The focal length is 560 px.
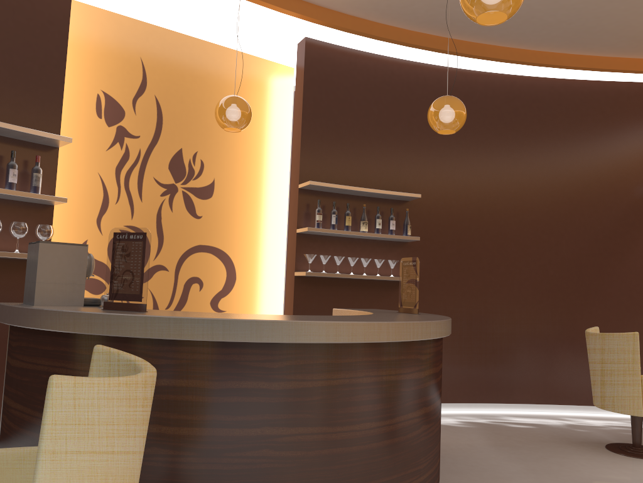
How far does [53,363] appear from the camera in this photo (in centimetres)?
264

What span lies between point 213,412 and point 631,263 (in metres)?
5.53

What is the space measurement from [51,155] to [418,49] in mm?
3866

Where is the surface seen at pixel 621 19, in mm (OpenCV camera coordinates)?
(2943, -2168, 5454)

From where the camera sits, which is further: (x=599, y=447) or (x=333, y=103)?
(x=333, y=103)

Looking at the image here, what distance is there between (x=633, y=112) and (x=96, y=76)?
5832 mm

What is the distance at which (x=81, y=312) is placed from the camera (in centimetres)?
253

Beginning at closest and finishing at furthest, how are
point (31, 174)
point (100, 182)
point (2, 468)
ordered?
point (2, 468), point (31, 174), point (100, 182)

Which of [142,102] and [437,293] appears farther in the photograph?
[437,293]

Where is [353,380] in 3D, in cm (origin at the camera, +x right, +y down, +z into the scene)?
(15, 67, 268)

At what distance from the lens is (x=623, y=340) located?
14.7 feet

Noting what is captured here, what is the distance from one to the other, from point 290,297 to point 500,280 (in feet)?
7.86

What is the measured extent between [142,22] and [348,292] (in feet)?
11.0

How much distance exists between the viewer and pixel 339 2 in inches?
211

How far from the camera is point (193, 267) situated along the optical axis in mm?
5656

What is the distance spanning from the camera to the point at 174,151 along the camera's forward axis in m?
5.60

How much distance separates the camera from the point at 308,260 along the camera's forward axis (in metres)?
5.37

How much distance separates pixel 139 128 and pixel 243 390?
369 centimetres

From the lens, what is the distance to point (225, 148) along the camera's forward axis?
19.4 feet

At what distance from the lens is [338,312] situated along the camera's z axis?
4.49 m

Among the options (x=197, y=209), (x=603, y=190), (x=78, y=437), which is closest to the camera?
(x=78, y=437)

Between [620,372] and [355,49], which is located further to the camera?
[355,49]

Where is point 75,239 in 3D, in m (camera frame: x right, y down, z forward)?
(-2.22, -0.01, 5.02)
